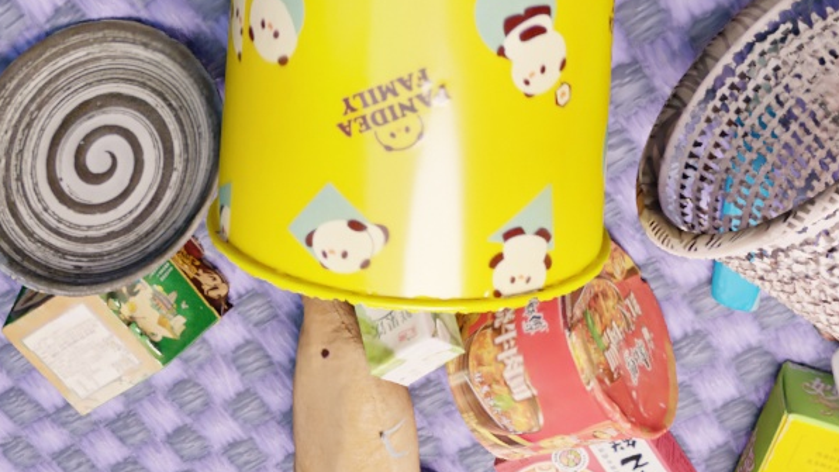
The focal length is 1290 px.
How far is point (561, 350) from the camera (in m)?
0.79
